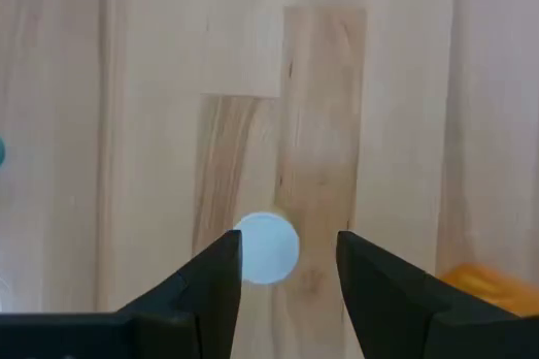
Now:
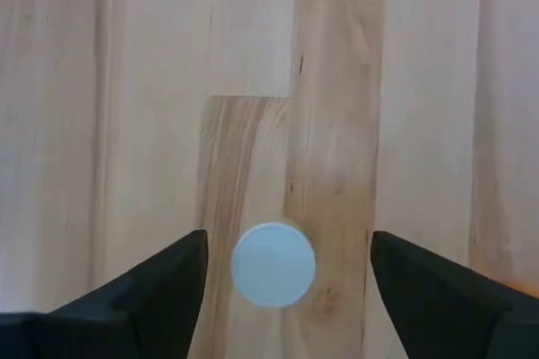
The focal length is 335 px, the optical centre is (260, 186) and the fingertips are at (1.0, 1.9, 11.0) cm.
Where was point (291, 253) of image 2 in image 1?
[278, 240]
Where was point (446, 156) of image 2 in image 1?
[419, 154]
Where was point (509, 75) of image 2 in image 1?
[477, 80]
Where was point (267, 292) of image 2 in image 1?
[258, 276]
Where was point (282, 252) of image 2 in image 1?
[271, 239]
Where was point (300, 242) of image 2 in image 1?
[287, 230]
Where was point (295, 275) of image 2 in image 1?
[280, 261]
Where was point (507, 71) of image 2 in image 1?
[475, 76]
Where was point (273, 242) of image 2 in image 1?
[263, 230]
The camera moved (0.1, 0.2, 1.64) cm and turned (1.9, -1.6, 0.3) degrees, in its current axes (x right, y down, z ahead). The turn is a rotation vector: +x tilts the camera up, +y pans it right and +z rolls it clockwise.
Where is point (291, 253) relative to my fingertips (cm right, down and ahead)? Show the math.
In image 1: (278, 240)
Lens distortion: small
With the camera's turn undone = (278, 240) rotated by (-1.9, 1.6, -0.3) degrees = (288, 251)
Disparity in x = 288 - 291 = -3 px, too small to triangulate
Estimated depth: about 10.3 cm
Right of the camera = (x - centre x) * depth / focal length = (291 - 260) * 10.3 / 335 = 1.0 cm
Down from the camera = (y - centre y) * depth / focal length = (253 - 186) * 10.3 / 335 = 2.1 cm
Offset = (right, down, depth) - fingertips = (1.0, 2.1, 10.3) - (1.0, 1.9, 11.0) = (0.0, 0.2, -0.7) cm
Is that point where the fingertips would close? yes
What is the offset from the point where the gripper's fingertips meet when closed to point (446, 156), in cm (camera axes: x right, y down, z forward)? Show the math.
In image 1: (419, 154)
Lens distortion: small
With the camera's turn undone = (419, 154) rotated by (-1.9, 1.6, -0.3) degrees = (430, 164)
Disparity in x = 430 - 446 = -16 px
Pixels from centre = 430 - 260 = 170 px
Depth = (focal length * move right - pixels from centre * move ahead) / disparity = (335 * 0.1 - 170 * 1.64) / (-16) = (33.5 - 278.8) / (-16) = -245.3 / (-16) = 15.3 cm
Right of the camera = (x - centre x) * depth / focal length = (446 - 260) * 15.3 / 335 = 8.5 cm
Down from the camera = (y - centre y) * depth / focal length = (156 - 186) * 15.3 / 335 = -1.4 cm
Offset = (right, down, depth) - fingertips = (8.5, -1.4, 15.3) - (1.0, 1.9, 11.0) = (7.5, -3.3, 4.3) cm
Is that point where the fingertips would close? no
